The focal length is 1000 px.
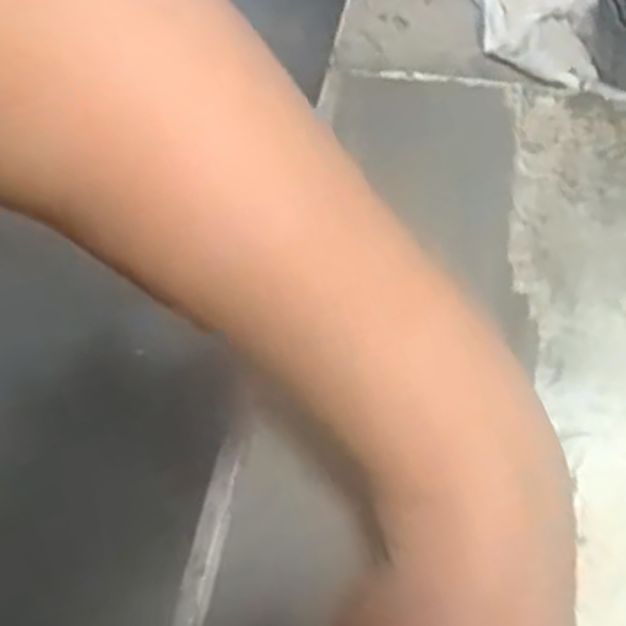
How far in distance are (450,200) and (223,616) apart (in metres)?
0.190

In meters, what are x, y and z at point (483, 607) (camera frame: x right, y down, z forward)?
(0.036, 0.060, 0.213)

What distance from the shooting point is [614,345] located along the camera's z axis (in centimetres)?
50.6

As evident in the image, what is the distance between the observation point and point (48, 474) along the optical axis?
1393 millimetres

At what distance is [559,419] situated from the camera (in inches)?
19.25

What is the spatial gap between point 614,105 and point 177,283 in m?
0.448

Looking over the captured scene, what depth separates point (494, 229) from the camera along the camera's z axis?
1.315 ft

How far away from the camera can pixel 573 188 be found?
1.855ft

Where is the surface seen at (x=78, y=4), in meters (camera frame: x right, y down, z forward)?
(-0.052, -0.069, 0.225)

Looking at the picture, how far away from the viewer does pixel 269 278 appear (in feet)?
0.718

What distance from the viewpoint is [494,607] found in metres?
0.212

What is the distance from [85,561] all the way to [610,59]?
97.5 cm

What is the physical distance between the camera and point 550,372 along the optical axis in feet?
1.646

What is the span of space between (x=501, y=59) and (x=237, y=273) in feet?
1.478

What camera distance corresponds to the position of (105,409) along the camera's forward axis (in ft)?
4.744

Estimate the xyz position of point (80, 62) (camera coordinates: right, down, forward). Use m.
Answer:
(-0.050, -0.055, 0.222)
